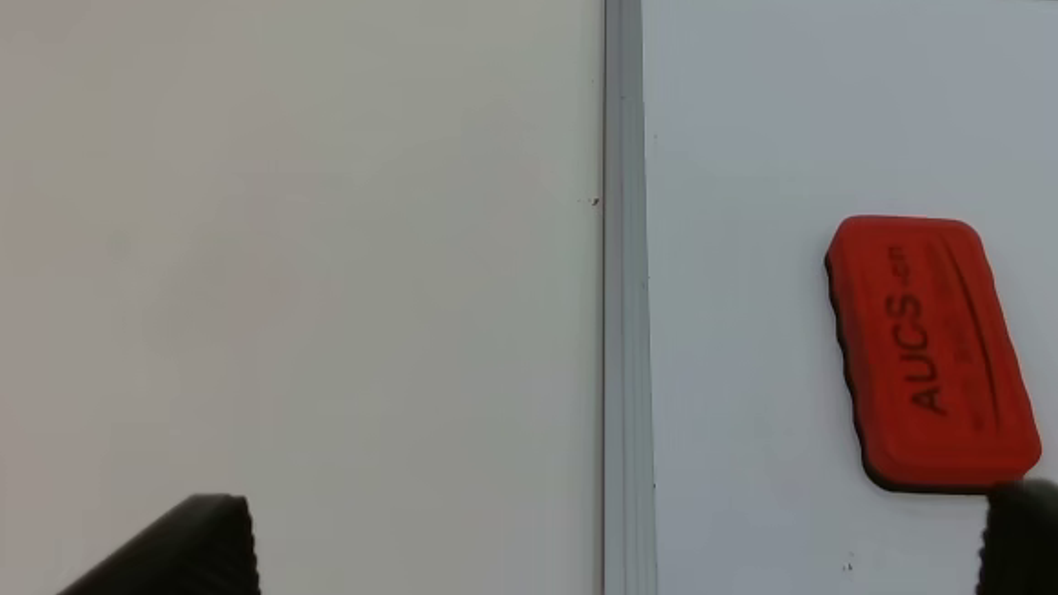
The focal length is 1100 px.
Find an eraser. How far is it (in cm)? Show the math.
Pixel: (944, 415)
Edge pixels: (845, 371), (1007, 335)
Span in the image = √((1007 - 845)² + (371 - 335)²) = 166 px
Real span ≈ 6.4 cm
Depth = focal length × real span / span in the image = 1100 × 6.4 / 166 = 42.4 cm
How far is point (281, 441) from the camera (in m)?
0.388
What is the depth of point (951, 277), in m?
0.440
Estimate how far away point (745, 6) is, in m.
0.553
